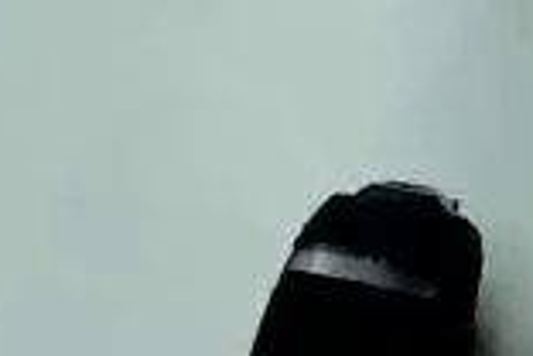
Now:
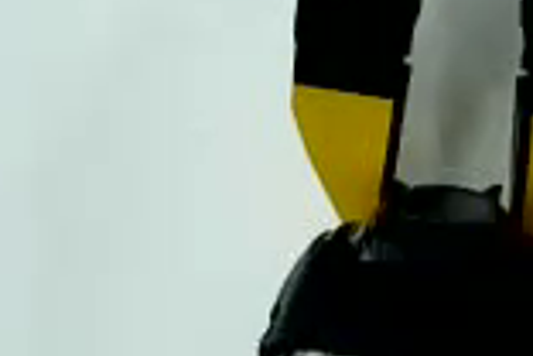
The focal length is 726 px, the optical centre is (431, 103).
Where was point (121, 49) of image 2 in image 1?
[216, 77]
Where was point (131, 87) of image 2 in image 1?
[222, 105]
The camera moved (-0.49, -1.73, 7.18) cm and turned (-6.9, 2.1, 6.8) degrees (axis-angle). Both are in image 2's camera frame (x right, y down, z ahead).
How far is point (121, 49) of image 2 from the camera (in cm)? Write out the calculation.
Match in image 1: (216, 77)
Lens distortion: too large to triangulate
Depth ≈ 20.9 cm
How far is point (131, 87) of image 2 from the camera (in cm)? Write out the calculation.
Match in image 1: (222, 105)
Lens distortion: too large to triangulate
Depth ≈ 20.2 cm
